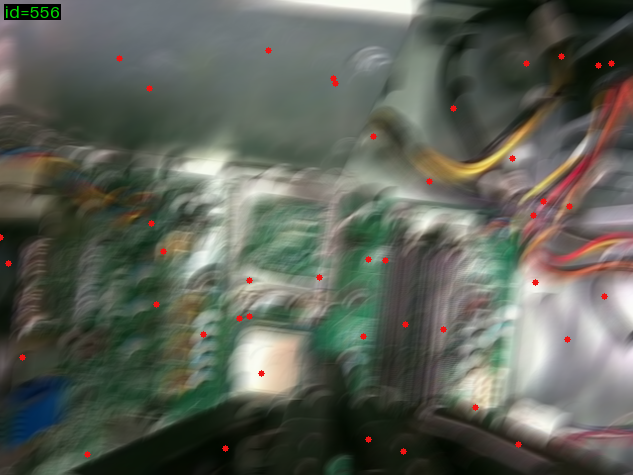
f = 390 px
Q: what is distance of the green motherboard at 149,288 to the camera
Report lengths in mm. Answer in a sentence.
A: The green motherboard at 149,288 sits about 200 millimetres away.
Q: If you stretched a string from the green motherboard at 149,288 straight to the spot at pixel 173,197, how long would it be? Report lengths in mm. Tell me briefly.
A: 48 millimetres
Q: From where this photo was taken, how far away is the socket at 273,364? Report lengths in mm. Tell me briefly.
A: Depth: 193 millimetres.
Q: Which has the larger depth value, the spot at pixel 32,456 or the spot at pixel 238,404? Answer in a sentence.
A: That's the spot at pixel 32,456.
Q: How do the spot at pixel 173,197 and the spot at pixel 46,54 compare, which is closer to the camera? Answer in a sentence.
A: The spot at pixel 46,54 sits closer.
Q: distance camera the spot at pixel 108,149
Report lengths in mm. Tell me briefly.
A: 193 millimetres or so.
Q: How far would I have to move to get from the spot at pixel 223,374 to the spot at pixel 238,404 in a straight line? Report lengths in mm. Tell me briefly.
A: Roughly 101 millimetres in a straight line.
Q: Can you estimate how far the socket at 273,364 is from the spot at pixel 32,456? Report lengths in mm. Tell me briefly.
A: About 129 millimetres, straight-line.
